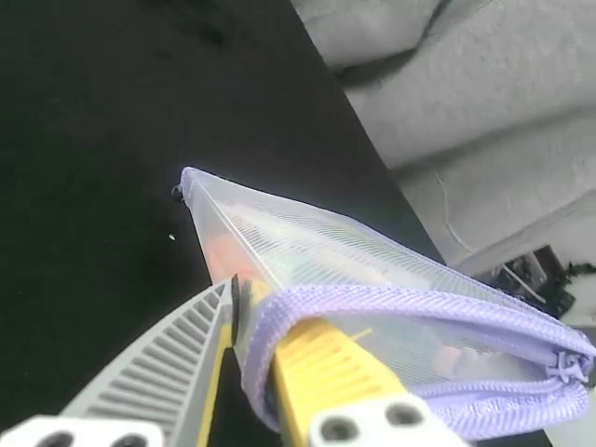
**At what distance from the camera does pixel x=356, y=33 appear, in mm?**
538 mm

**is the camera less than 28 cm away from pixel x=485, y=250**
No

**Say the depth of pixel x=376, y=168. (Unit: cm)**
45.3 cm

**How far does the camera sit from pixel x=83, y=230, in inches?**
12.2 in

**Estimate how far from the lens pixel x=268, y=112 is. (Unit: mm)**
410 mm

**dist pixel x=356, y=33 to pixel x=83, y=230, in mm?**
408 mm

